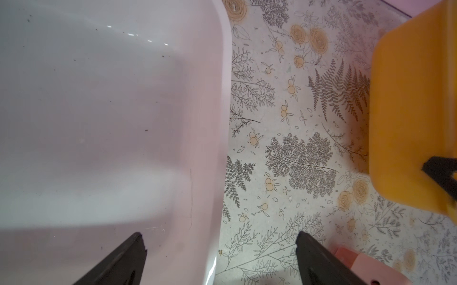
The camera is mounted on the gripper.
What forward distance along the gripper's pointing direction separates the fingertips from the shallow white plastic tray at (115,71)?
107 mm.
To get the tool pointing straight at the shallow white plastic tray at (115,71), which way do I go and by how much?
Left 104 mm / up 80 mm.
